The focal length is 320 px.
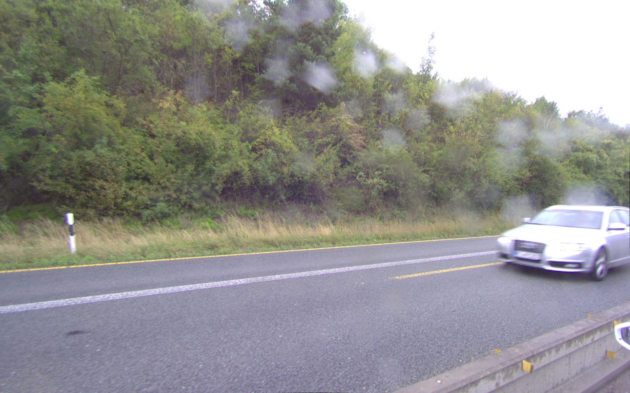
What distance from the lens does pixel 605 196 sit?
30.6 meters

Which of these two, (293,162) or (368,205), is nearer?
(293,162)

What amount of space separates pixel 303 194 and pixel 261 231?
3.68 meters

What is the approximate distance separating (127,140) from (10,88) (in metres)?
3.49

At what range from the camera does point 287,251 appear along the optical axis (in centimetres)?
892

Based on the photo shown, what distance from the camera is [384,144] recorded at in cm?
1805

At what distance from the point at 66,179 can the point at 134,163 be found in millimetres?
1897

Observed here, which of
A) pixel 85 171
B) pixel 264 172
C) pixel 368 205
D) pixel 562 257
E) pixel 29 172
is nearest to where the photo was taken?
pixel 562 257

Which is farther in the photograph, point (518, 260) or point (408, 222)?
point (408, 222)

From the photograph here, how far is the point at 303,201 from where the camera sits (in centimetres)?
1465

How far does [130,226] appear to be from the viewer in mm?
10001

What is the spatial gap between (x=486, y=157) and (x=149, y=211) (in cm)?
1926

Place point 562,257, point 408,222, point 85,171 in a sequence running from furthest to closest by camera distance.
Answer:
point 408,222
point 85,171
point 562,257

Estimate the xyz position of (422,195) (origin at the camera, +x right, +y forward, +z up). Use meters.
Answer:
(6.33, 19.51, 0.20)

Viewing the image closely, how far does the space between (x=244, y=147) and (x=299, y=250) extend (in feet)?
17.3

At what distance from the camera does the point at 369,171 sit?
16.2m

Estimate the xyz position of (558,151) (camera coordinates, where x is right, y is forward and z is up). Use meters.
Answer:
(22.06, 29.54, 4.15)

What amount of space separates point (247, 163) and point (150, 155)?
13.9 feet

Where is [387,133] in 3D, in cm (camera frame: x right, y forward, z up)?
(483, 2220, 434)

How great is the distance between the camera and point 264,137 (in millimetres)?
14906

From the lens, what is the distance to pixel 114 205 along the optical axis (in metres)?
10.4

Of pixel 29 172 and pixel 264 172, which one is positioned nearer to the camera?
pixel 29 172

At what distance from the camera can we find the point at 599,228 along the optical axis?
283 inches
